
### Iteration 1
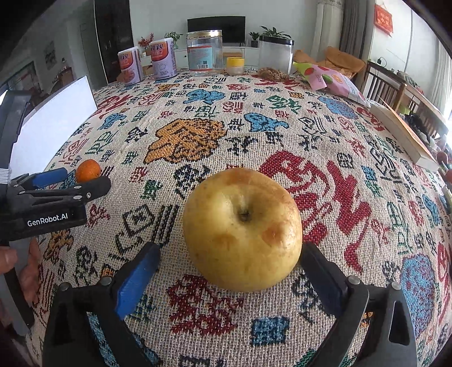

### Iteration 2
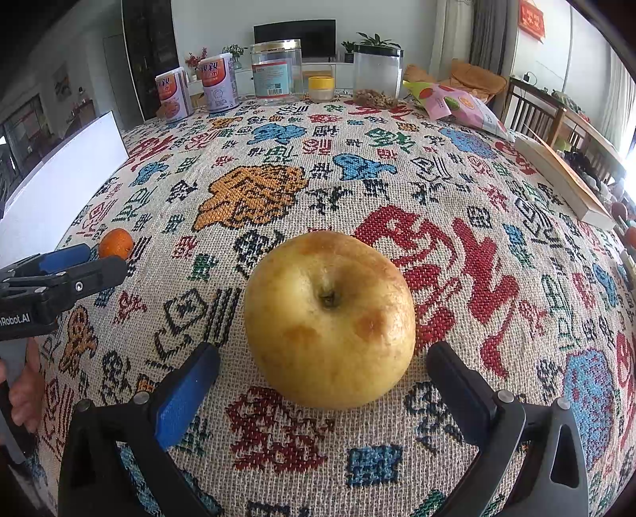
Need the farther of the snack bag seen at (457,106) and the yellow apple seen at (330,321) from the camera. The snack bag is farther.
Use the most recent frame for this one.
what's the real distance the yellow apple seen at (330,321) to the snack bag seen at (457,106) Best guess: 41.8 cm.
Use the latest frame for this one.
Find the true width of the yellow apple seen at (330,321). I'd estimate 6.2 cm.
